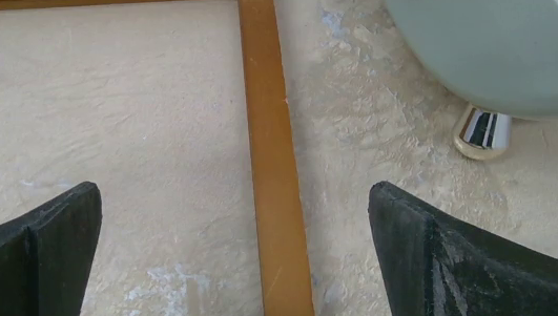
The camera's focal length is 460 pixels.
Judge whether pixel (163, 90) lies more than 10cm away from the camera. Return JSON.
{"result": true}
